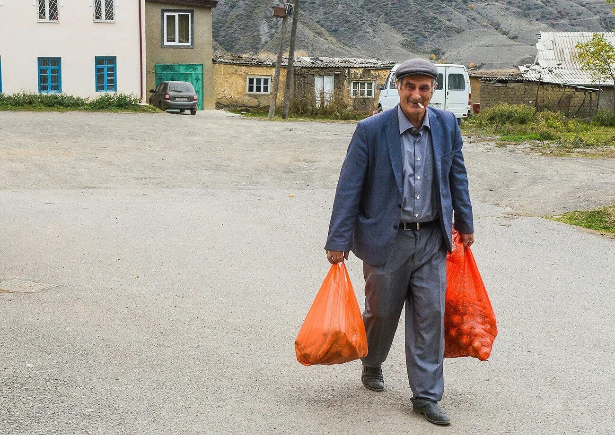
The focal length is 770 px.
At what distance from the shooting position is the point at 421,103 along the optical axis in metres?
4.00

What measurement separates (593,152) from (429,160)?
16297 millimetres

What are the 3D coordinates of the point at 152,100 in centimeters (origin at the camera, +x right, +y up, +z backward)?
(-727, 550, -3628)

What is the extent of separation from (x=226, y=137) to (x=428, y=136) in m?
17.3

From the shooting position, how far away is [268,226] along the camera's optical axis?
375 inches

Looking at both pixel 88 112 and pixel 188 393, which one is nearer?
pixel 188 393

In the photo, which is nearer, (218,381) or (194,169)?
(218,381)

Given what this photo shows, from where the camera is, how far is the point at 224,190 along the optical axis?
1254 cm

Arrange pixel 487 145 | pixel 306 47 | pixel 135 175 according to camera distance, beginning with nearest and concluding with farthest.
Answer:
pixel 135 175 < pixel 487 145 < pixel 306 47

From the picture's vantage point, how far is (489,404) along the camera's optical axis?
430 cm

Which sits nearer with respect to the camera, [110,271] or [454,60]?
[110,271]

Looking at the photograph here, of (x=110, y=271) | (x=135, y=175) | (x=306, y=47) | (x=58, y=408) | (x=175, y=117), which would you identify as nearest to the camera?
(x=58, y=408)

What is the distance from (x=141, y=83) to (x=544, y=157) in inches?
968

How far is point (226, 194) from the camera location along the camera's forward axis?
1207 centimetres

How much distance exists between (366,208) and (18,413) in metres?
2.11

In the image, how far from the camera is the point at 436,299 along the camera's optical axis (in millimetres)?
4051

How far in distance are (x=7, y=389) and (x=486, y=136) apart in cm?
2002

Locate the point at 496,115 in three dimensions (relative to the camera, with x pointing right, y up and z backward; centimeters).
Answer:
(648, 350, -2650)

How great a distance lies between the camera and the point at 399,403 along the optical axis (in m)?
4.28

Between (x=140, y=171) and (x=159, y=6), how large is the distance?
28.4m

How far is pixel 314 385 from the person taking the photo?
4.54 meters

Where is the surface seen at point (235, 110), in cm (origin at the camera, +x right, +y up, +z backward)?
(-408, 605, -4378)

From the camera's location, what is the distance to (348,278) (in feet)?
13.9
